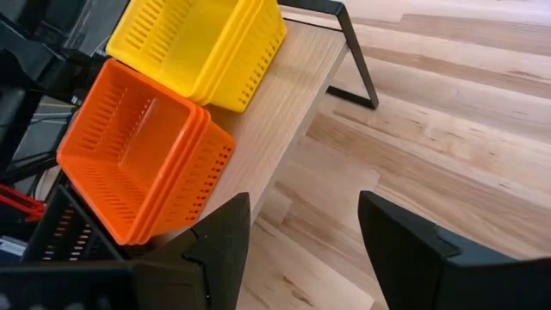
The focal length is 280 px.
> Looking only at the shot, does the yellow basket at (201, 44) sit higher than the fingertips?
yes
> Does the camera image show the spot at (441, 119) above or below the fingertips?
above
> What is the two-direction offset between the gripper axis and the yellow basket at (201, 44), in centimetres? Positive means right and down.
(-9.6, -6.3)
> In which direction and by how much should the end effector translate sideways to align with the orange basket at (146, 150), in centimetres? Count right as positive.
-15.6
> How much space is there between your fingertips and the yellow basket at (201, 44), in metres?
0.258
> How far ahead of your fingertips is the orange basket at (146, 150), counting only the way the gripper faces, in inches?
7.5
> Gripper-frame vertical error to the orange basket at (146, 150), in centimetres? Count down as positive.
4.6
